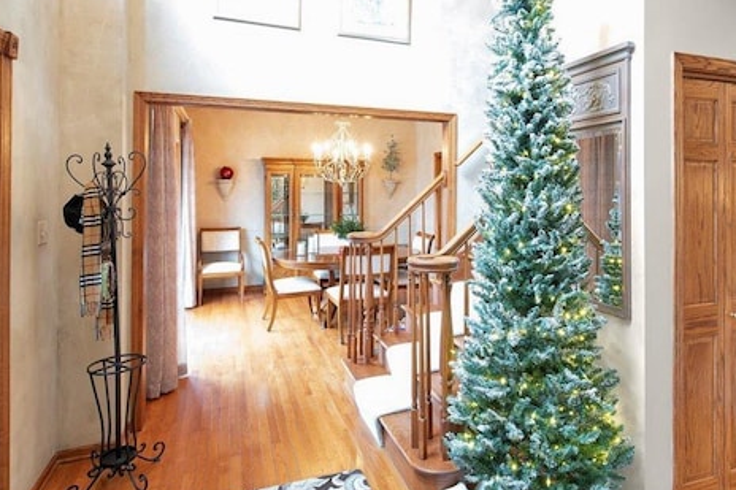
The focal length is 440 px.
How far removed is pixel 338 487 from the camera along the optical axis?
2472mm

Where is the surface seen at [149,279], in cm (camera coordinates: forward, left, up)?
(338, 154, -23)

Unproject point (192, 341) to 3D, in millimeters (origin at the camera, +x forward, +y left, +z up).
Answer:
(4888, 1787, -980)

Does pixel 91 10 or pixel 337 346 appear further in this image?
pixel 337 346

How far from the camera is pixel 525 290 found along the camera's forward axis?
180cm

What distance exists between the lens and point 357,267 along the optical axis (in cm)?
403

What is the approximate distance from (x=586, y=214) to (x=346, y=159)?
4.92 m

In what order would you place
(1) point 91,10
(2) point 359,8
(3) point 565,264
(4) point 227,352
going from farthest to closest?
1. (4) point 227,352
2. (2) point 359,8
3. (1) point 91,10
4. (3) point 565,264

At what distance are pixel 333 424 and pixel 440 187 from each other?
6.31ft

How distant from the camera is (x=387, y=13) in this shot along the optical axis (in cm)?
323

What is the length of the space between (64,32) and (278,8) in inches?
49.6

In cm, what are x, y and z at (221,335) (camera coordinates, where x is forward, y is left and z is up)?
(508, 156, -96)

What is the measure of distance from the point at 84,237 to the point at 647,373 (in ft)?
9.51

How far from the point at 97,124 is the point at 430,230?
16.5 feet

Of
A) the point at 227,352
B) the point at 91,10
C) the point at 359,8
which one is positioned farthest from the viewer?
the point at 227,352

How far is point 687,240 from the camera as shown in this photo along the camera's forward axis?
194 centimetres

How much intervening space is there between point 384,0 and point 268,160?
13.9 ft

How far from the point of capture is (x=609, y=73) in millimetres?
1926

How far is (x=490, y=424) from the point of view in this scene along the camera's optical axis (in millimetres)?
1869

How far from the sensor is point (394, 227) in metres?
3.47

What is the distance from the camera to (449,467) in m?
2.25

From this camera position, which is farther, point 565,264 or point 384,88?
point 384,88

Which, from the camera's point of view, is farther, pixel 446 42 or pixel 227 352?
pixel 227 352
